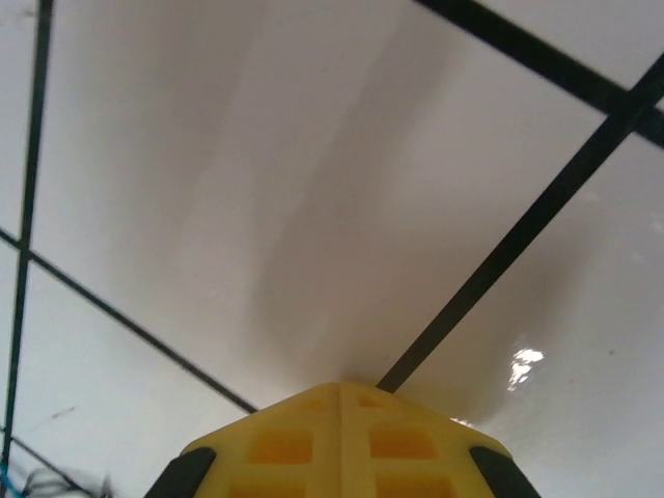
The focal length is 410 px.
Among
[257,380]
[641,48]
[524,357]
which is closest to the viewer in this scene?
[641,48]

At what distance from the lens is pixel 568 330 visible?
0.236 feet

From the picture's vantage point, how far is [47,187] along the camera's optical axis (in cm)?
10.1

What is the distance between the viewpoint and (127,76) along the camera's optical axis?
0.081m

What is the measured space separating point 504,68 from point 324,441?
0.210ft

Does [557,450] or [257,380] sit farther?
[257,380]

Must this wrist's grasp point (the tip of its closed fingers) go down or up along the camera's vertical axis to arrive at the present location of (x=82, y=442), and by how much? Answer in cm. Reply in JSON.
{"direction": "down", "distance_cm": 3.4}

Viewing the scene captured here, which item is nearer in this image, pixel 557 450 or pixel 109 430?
pixel 557 450

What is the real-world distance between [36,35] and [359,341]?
0.093m

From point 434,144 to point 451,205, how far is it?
0.036 ft

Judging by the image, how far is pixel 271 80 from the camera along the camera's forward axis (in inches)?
2.84

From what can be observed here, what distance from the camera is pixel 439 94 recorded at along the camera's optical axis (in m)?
0.064

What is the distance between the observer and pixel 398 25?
6.2cm

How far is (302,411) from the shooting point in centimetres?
7.6

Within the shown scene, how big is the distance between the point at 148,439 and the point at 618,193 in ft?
0.464

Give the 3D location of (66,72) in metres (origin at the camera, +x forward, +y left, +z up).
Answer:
(0.086, 0.056, 0.038)

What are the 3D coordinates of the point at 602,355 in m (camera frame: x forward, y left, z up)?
(0.072, -0.048, -0.018)

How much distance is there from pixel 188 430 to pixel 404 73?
0.372 ft

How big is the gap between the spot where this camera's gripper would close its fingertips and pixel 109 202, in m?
0.072

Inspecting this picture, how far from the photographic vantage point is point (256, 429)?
0.232 feet

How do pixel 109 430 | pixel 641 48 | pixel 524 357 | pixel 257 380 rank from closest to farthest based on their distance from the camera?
pixel 641 48 < pixel 524 357 < pixel 257 380 < pixel 109 430

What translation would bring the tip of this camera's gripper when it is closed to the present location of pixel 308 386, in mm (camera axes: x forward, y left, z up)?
(5, 8, 2)

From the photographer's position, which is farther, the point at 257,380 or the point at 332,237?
the point at 257,380

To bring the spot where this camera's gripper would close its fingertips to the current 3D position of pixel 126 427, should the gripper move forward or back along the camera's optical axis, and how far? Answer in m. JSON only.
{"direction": "forward", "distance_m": 0.040}

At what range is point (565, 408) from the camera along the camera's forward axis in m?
0.078

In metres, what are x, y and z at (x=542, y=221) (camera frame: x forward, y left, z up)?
(0.066, -0.034, 0.005)
